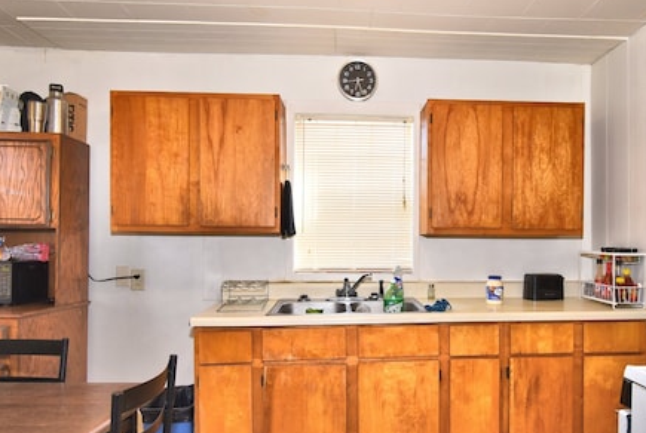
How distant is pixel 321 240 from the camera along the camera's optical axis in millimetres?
3394

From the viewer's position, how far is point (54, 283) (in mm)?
3140

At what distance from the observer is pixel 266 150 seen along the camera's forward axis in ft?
9.92

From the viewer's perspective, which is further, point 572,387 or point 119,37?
point 119,37

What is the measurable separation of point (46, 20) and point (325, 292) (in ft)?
7.43

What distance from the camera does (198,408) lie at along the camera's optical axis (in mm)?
2603

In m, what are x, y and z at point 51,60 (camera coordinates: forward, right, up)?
(3.51, -1.74, 1.00)

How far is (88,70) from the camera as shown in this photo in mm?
3498

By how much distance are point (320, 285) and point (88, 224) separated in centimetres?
155

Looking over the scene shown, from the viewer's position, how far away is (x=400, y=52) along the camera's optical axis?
10.9 ft

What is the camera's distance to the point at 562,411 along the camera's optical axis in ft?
8.33

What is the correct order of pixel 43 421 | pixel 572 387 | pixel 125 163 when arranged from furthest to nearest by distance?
pixel 125 163
pixel 572 387
pixel 43 421

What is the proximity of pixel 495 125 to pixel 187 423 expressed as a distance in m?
2.47

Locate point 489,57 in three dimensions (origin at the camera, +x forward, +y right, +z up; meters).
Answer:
(3.33, 1.14, 1.08)

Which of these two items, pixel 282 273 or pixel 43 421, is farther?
pixel 282 273

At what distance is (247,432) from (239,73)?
2.27 m

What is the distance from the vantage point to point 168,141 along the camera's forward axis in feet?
10.1

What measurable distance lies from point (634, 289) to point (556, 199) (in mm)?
706

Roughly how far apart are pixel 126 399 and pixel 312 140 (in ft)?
7.85

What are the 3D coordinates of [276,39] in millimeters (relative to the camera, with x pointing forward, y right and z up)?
(3191, -270, 1091)

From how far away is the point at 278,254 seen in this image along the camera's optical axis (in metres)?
3.36

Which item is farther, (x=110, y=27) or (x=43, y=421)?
(x=110, y=27)

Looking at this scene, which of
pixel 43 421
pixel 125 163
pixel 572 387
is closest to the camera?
pixel 43 421
